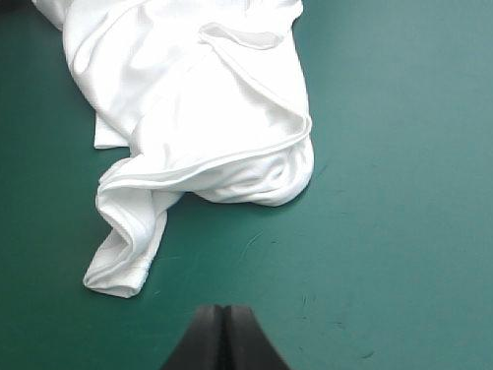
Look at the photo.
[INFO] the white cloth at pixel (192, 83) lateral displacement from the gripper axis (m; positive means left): +0.02
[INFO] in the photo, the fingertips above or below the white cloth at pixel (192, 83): below
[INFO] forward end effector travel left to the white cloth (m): 0.36
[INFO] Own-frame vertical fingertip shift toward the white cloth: up
